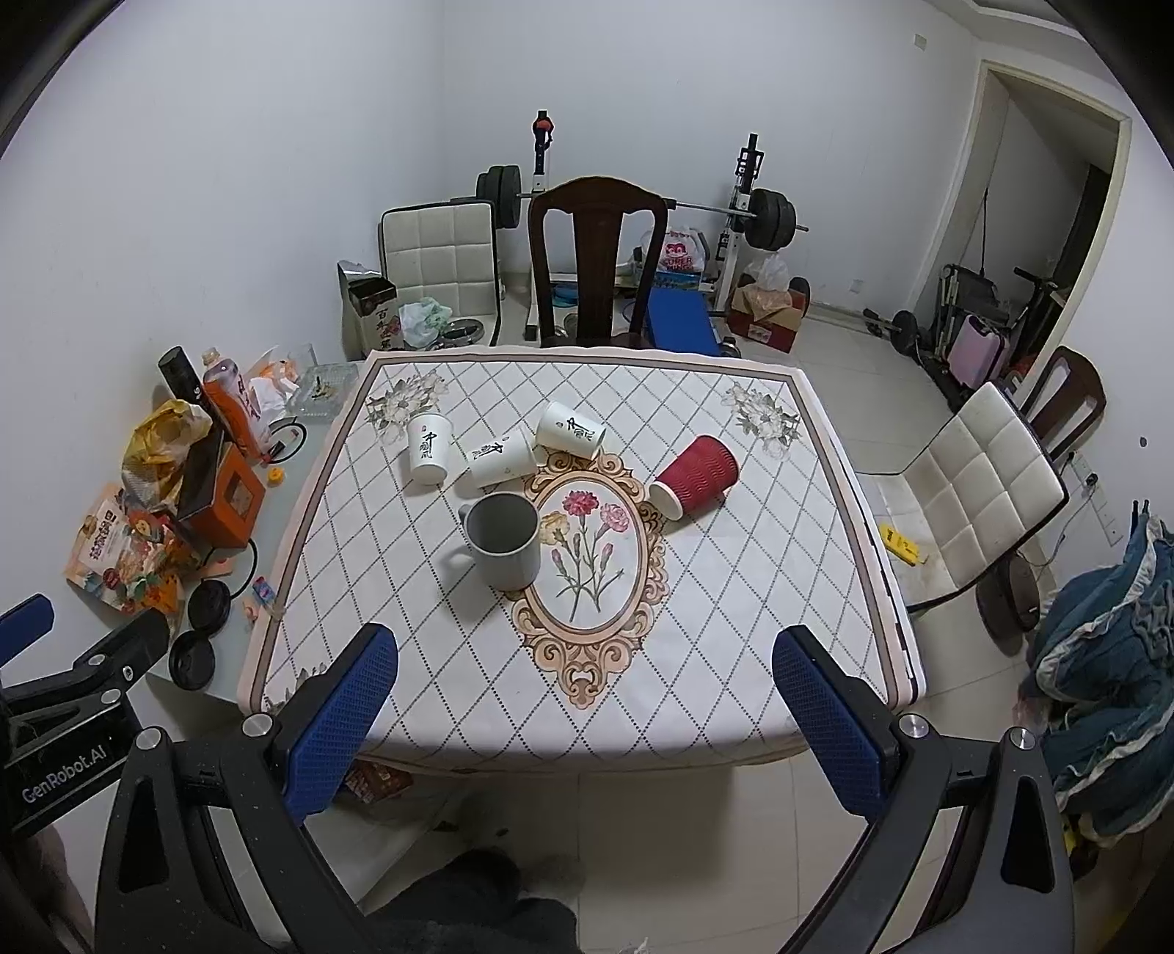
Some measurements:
(1) Counting items across the picture from one side, which side, right or left, should you count from for the mug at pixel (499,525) to be counted before the red paper cup?
Solution: left
(2) To list the red paper cup ahead of the mug when naming things across the image from one edge to the other, which edge, left or right, do you begin at?
Solution: right
